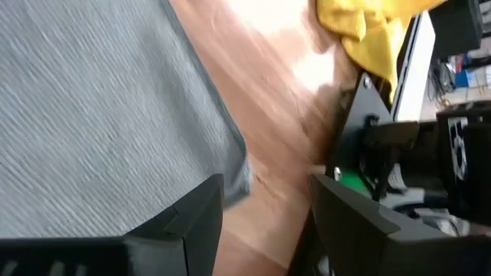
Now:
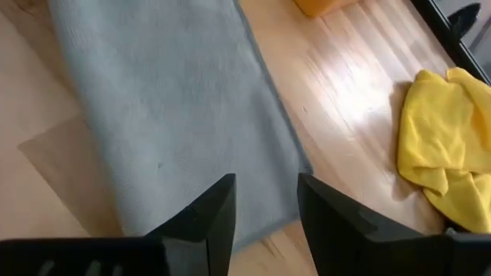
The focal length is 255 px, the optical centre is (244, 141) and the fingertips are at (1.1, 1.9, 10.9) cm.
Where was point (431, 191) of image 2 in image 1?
[350, 38]
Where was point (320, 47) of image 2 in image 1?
out of view
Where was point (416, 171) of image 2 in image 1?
[335, 17]
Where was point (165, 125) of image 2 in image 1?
out of view
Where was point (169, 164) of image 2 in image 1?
out of view
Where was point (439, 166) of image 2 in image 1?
[358, 7]
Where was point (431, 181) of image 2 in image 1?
[351, 26]
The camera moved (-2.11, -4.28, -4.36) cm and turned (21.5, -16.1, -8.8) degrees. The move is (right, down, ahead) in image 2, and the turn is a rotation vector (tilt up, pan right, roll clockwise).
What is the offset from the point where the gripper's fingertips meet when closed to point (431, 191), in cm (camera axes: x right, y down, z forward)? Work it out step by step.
Same point in image 1: (350, 38)
Lens distortion: small
Without the rotation = (350, 38) rotated by (-21.5, 16.1, 8.8) degrees = (446, 155)
Shift in y = 155 − 191 = -36 px
Pixels from centre = 155 − 141 = 14 px
Depth = (focal length × move down − pixels from centre × move ahead) / shift = (255 × (-4.28) − 14 × (-4.36)) / (-36) = (-1091.4 − (-61.04)) / (-36) = -1030.36 / (-36) = 28.6 cm
Right of the camera ≈ 21.3 cm
Down from the camera ≈ 5.7 cm
Offset = (right, down, depth) − fingertips = (21.3, 5.7, 28.6) − (1.1, 1.9, 10.9) = (20.2, 3.8, 17.7) cm
Would closing now pinch that exact spot? no
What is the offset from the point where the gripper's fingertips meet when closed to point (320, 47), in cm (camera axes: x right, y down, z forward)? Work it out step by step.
Same point in image 1: out of view, so can't triangulate
Estimated depth ≈ 28.4 cm
Right of the camera = (x − centre x) × depth / focal length = (320 − 244) × 28.4 / 255 = 8.5 cm
Down from the camera = (y − centre y) × depth / focal length = (47 − 141) × 28.4 / 255 = -10.5 cm
Offset = (right, down, depth) − fingertips = (8.5, -10.5, 28.4) − (1.1, 1.9, 10.9) = (7.4, -12.4, 17.5) cm
Would closing now pinch that exact spot? no
